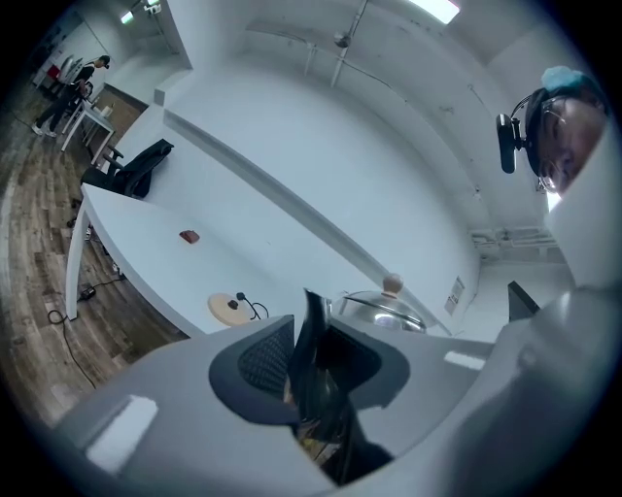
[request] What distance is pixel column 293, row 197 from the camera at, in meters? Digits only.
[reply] 1.34
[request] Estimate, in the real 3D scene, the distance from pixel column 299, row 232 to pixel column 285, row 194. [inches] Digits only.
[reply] 15
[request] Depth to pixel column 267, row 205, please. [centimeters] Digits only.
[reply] 133
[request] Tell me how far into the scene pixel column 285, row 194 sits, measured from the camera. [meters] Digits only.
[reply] 1.35
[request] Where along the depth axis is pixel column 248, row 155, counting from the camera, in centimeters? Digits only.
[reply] 116
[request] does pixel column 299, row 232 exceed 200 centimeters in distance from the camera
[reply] No
